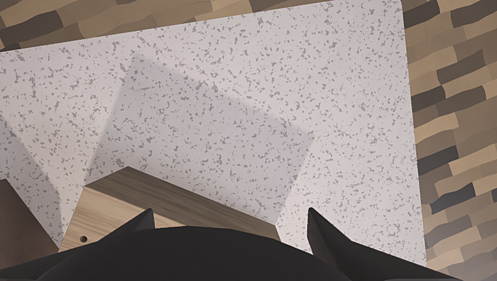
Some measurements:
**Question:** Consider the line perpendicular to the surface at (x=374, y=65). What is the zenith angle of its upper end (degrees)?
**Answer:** 0

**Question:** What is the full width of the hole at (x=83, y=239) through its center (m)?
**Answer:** 0.006

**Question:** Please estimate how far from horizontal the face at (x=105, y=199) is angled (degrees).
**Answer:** 0

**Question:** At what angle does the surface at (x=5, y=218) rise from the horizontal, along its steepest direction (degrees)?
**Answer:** 90

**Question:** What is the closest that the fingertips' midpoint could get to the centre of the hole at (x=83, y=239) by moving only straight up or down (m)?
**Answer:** 0.128

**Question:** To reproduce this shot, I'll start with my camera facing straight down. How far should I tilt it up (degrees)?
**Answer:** 7

